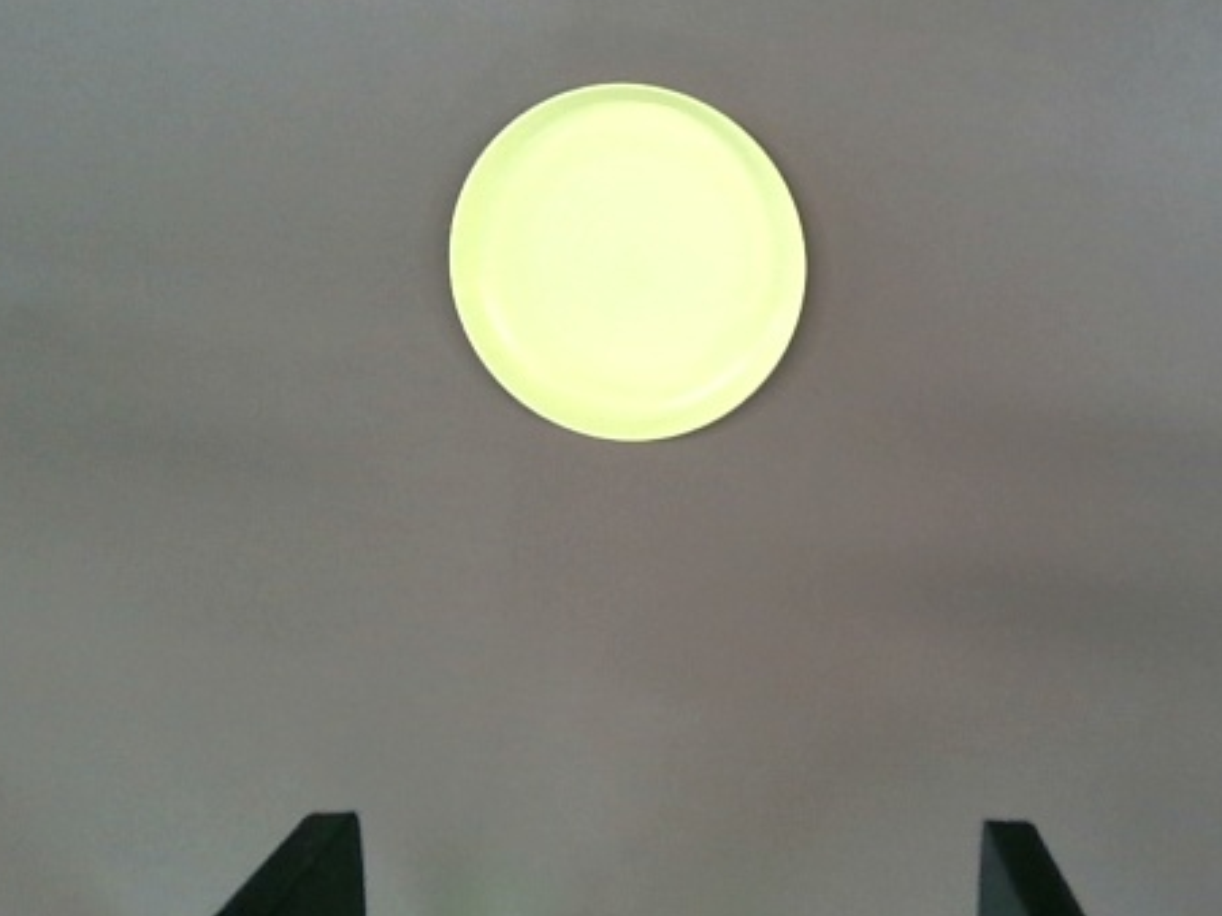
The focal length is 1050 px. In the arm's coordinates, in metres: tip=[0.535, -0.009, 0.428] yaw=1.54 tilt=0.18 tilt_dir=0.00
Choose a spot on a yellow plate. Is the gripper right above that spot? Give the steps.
Yellow plate: at (629, 258)
Spot straight below the gripper: (719, 343)
Offset right in the picture ≈ -0.046 m
Offset up in the picture ≈ 0.047 m
Picture right, in the arm's axes = (cos(yaw), sin(yaw)) = (cos(1.54), sin(1.54)) = (0.031, 1.000)
Picture up, in the arm's axes = (-sin(yaw), cos(yaw)) = (-1.000, 0.031)
Move = offset right * picture right + offset up * picture up = -0.046 * (0.031, 1.000) + 0.047 * (-1.000, 0.031) = (-0.048, -0.045) m
Goal = tip + move = (0.535, -0.009) + (-0.048, -0.045) = (0.487, -0.054) m
Length of the move = sqrt((-0.048)^2 + (-0.045)^2) = 0.066 m
Lined up (within 0.02 m)? 0.066 >= 0.02, so no
